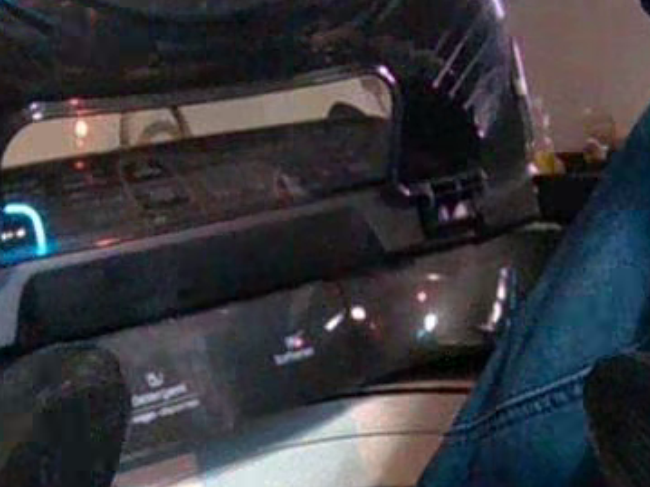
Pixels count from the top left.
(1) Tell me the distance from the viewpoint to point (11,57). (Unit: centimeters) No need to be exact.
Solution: around 34 cm
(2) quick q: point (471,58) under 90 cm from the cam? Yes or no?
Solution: yes
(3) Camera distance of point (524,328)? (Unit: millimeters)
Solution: around 292 mm
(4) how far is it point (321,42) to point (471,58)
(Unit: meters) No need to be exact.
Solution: around 0.12 m
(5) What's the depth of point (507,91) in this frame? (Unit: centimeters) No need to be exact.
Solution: around 51 cm
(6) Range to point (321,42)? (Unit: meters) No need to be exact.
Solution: around 0.42 m
